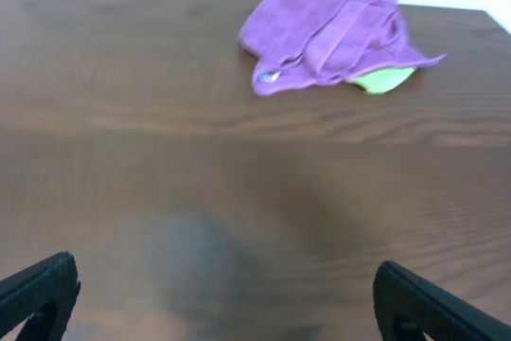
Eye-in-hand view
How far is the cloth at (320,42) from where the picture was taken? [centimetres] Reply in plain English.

38.8 cm, roughly.

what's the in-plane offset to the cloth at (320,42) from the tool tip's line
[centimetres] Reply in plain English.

Translate 12.0 cm to the right and 5.7 cm up.

